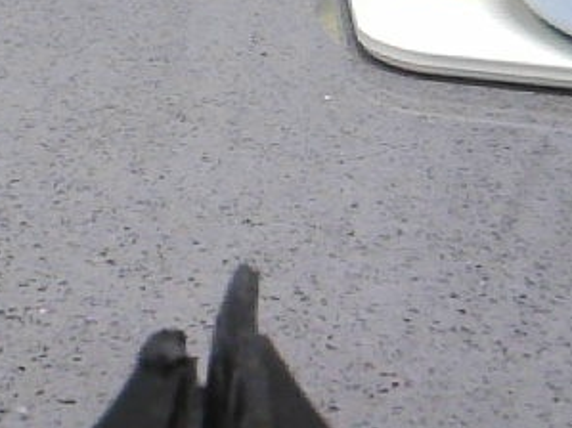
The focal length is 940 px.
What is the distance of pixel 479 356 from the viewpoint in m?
0.254

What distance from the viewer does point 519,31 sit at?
20.43 inches

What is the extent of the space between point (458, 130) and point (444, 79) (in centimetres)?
6.1

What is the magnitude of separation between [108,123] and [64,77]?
0.159 feet

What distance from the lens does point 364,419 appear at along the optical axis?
0.225 meters

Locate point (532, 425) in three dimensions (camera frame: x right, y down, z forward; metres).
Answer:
(0.059, 0.050, 0.232)

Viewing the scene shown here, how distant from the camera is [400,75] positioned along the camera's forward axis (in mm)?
438

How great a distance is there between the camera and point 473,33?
505 mm

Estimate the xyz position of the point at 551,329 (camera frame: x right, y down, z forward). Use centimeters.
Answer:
(7.4, 3.2, 26.9)

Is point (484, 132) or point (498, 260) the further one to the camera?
point (484, 132)

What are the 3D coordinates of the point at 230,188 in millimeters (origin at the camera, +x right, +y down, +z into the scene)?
(-19, -9, 319)

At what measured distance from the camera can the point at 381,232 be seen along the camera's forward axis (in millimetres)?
306

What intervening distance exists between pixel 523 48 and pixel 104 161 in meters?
0.258

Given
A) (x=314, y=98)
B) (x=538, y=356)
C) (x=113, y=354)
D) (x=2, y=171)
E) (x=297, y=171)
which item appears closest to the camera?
(x=113, y=354)

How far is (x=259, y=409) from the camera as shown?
9.7 cm

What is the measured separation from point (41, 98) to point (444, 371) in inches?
7.91

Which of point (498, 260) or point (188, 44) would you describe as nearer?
point (498, 260)

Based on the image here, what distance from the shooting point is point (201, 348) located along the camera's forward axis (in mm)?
241

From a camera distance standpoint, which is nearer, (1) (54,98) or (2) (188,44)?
(1) (54,98)

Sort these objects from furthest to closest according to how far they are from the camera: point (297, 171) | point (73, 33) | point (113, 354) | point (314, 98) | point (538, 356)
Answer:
point (73, 33) > point (314, 98) > point (297, 171) > point (538, 356) > point (113, 354)

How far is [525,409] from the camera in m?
0.237

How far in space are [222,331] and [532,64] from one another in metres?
0.340

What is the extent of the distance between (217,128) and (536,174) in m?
0.121
